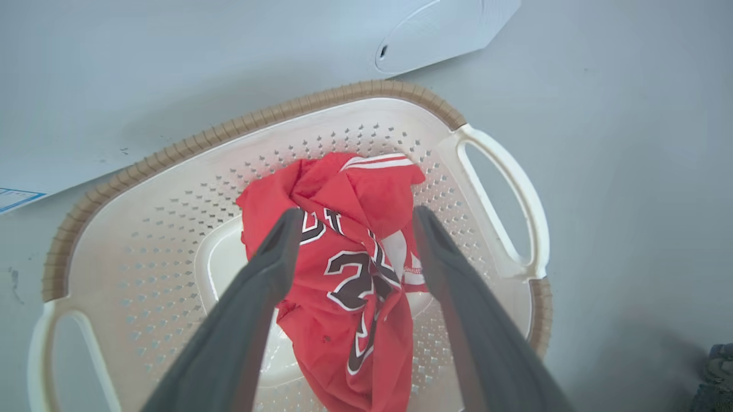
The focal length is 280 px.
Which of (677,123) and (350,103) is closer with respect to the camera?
(350,103)

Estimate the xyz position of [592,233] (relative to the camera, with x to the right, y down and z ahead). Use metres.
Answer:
(0.299, 0.047, 0.362)

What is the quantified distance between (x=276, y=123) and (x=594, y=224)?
40.9 centimetres

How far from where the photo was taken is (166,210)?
0.23 m

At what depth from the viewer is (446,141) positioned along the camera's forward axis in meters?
0.25

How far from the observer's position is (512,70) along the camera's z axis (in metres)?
0.39

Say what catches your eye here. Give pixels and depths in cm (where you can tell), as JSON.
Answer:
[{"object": "basket", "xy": [366, 91], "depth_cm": 20.5}, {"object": "clothes", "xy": [343, 268]}]

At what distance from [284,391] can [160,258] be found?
0.582 feet

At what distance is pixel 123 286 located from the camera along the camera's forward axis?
0.20 meters

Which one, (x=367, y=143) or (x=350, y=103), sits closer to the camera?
(x=350, y=103)

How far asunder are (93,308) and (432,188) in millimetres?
286

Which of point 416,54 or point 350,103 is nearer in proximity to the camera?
point 350,103

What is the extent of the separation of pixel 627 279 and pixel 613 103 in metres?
0.25

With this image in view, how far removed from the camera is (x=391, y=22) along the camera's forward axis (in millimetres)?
226

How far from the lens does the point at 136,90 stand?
0.671ft

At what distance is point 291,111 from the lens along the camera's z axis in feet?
0.66

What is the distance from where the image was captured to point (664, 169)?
1.247ft

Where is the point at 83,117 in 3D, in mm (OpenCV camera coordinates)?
(-218, -63, 212)
